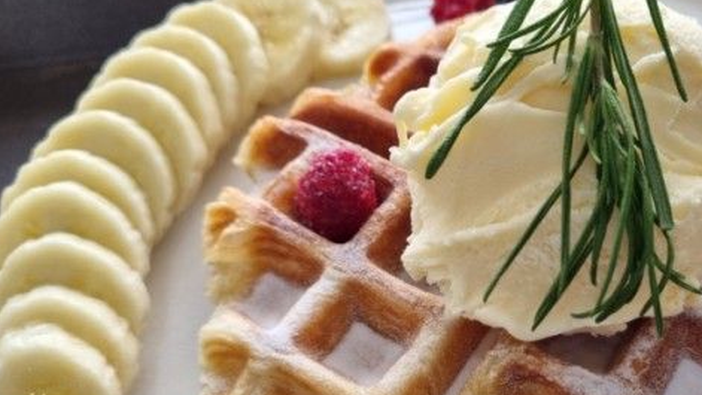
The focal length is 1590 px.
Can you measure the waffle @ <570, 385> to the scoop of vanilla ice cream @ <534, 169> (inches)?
1.6 inches
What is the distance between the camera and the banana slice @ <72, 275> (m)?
0.320 meters
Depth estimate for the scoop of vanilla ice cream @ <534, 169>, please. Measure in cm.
28.2 centimeters
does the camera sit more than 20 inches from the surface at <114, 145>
no
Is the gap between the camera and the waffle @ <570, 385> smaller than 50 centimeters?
yes
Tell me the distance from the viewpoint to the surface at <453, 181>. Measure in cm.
28.6 centimeters
